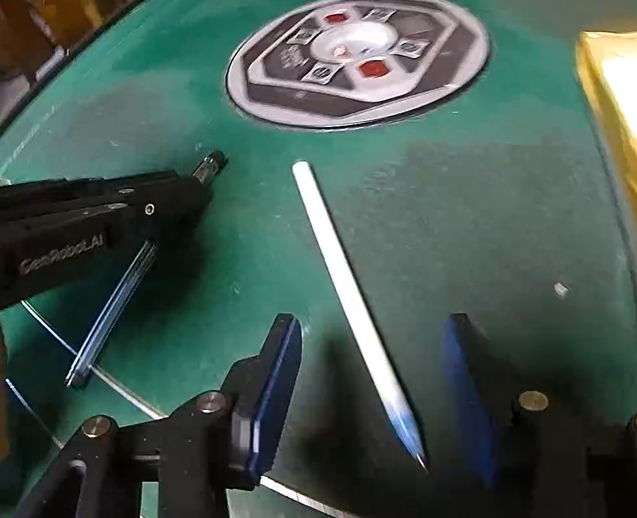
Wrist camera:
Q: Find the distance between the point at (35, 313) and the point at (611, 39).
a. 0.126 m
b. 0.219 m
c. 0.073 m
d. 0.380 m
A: d
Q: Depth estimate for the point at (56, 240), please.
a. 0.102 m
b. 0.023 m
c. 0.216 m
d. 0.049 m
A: a
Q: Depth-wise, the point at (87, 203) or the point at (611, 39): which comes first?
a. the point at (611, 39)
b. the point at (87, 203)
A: b
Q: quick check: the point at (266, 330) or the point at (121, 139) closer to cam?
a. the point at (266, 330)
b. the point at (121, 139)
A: a
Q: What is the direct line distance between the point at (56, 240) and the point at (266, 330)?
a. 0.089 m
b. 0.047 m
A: a
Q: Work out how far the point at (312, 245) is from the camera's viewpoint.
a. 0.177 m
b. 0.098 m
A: a
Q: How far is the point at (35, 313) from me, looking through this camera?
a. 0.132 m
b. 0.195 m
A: b
